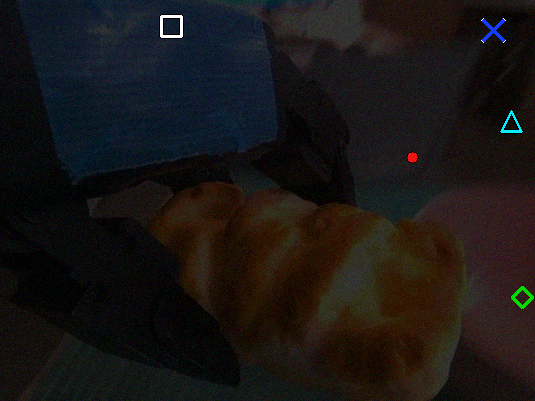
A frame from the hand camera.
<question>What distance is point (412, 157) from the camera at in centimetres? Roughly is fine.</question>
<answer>92</answer>
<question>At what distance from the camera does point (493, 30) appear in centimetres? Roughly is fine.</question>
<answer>239</answer>
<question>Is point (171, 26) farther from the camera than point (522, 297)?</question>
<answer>no</answer>
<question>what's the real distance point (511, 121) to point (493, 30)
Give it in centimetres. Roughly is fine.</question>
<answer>64</answer>
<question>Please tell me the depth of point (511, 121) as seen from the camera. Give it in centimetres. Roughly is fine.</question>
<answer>222</answer>
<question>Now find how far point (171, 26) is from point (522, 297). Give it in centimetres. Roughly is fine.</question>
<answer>33</answer>
